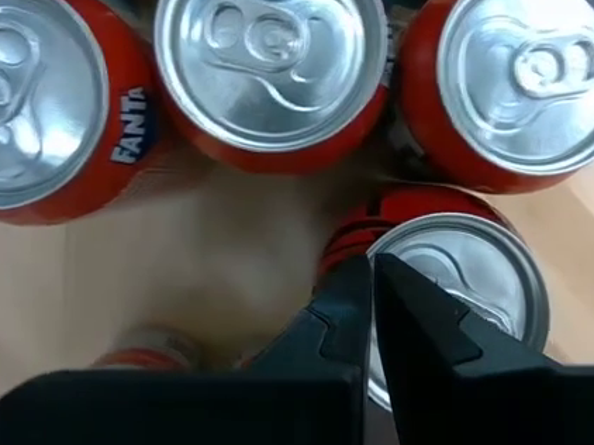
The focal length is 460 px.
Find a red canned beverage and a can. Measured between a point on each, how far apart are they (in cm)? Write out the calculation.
Red canned beverage: pixel (31, 137), depth: about 10.8 cm
Can: pixel (272, 40), depth: about 11.0 cm
Offset in the image plane: about 6.2 cm
Depth offset = 11.0 - 10.8 = 0.2 cm
Distance = sqrt(offset in the image plane^2 + depth offset^2) = sqrt(6.2^2 + 0.2^2) = 6.2 cm
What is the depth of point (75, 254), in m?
0.269
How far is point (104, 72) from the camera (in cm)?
10.7
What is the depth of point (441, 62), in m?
0.114
